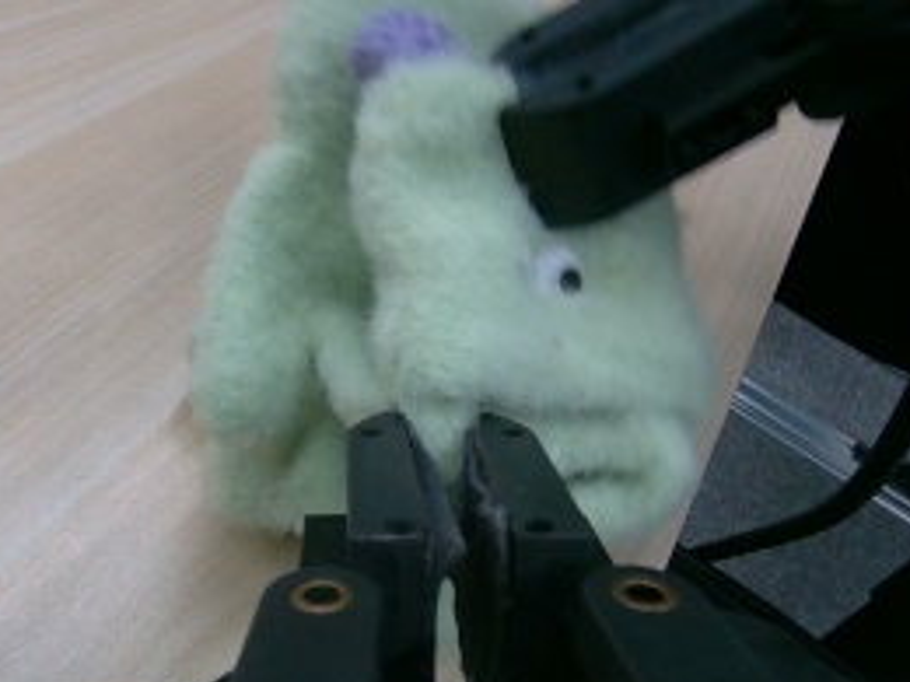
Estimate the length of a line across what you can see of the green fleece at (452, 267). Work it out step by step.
Physical span ≈ 8.4 cm
Endpoints: (211, 258), (683, 277)
Span in pixels = √((683 - 211)² + (277 - 258)²) = 472 px
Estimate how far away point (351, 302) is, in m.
0.140
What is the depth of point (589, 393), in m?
0.123
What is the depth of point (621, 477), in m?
0.129
